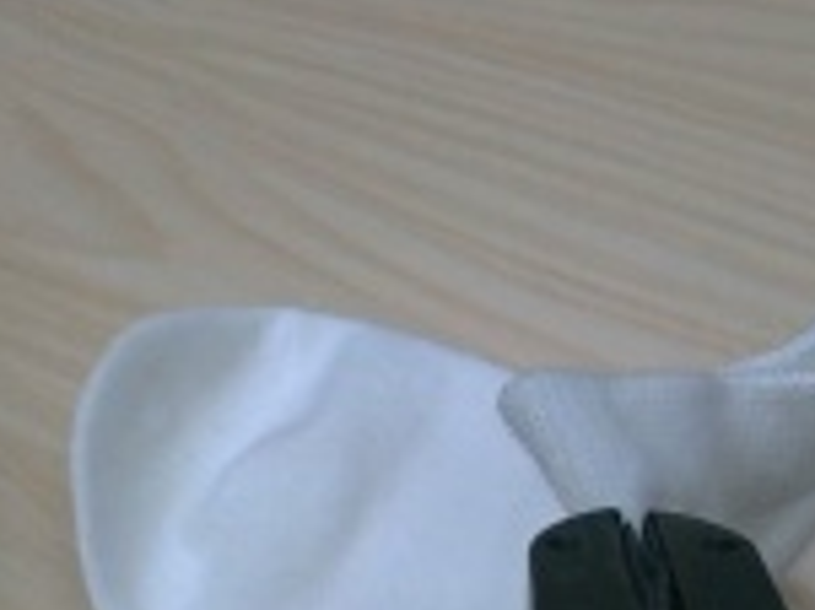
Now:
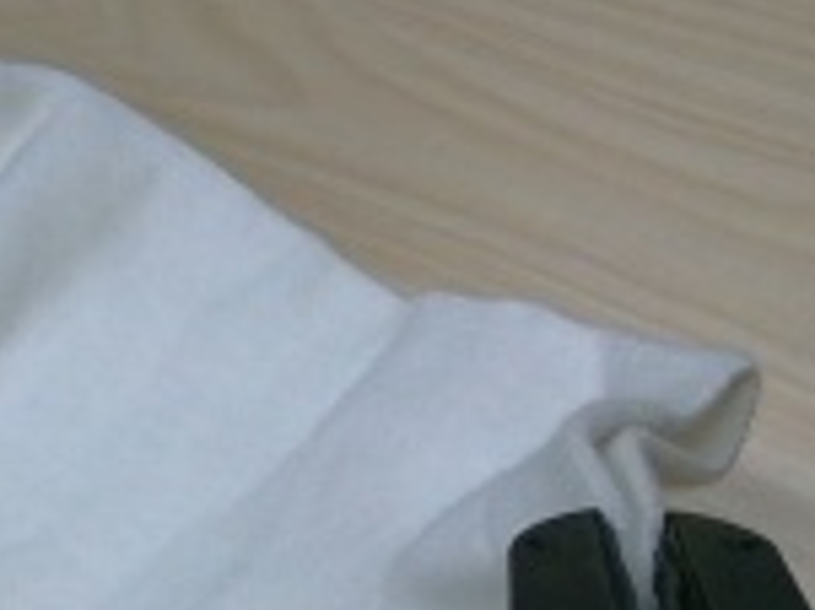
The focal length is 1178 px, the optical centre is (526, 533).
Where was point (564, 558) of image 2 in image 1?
on the gripper
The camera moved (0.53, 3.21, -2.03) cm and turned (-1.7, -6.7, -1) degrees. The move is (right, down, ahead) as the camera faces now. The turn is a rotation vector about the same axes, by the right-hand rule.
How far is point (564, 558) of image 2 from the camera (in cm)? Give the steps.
Match in image 1: it moves with the camera, so can't triangulate
Estimated depth: about 9.7 cm
